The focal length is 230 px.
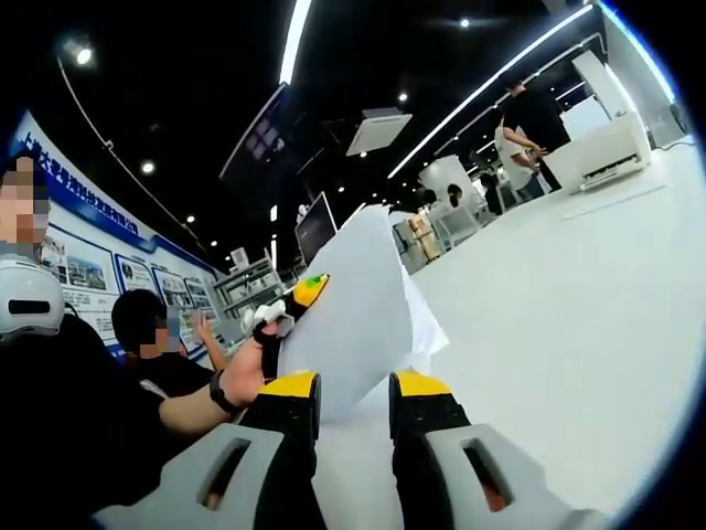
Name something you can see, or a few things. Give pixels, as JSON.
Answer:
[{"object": "table", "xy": [573, 331]}]

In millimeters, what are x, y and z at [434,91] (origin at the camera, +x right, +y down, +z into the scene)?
(1314, -2907, 2818)

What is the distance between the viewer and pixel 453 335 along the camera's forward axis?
220 millimetres

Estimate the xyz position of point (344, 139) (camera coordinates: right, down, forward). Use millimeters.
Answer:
(-144, -2053, 3301)

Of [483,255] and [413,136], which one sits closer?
[483,255]

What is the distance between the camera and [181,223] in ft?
10.208

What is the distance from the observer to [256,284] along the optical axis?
4577 millimetres

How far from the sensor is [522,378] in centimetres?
10.6

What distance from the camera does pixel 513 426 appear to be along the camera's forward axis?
7.8cm

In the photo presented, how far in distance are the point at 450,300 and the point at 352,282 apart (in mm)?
175

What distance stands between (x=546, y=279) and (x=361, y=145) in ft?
11.947

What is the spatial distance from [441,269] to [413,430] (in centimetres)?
53.7

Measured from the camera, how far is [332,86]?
217.9 centimetres

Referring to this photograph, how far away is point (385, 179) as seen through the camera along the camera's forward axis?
5317 millimetres

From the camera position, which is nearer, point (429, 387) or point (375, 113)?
point (429, 387)

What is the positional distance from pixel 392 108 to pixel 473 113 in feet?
8.312

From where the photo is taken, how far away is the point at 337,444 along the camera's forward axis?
0.136 metres
